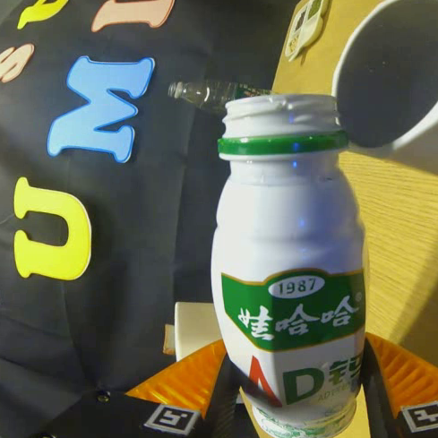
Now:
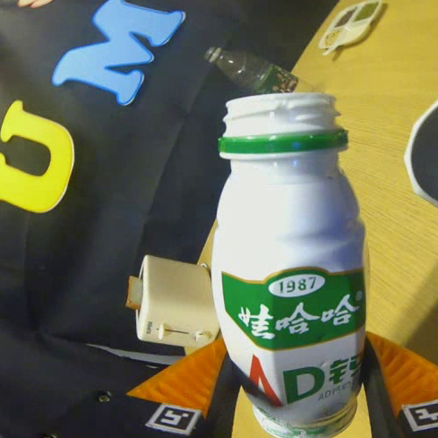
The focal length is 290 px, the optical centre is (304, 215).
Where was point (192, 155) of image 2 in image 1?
[202, 201]
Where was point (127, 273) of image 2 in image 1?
[163, 322]
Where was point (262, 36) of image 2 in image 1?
[233, 62]
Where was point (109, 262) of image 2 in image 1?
[147, 315]
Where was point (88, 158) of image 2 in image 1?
[103, 221]
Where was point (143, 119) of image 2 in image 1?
[145, 173]
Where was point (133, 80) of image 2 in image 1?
[125, 136]
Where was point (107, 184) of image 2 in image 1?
[127, 240]
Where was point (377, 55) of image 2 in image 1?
[336, 44]
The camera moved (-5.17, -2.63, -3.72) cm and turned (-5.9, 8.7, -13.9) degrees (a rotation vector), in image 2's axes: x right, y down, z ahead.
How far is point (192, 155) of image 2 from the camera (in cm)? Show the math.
Same point in image 1: (202, 201)
Lens distortion: too large to triangulate
Depth by eye ≈ 72.4 cm
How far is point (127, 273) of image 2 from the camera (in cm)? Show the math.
Same point in image 1: (163, 322)
Lens distortion: too large to triangulate
Depth by eye ≈ 73.0 cm
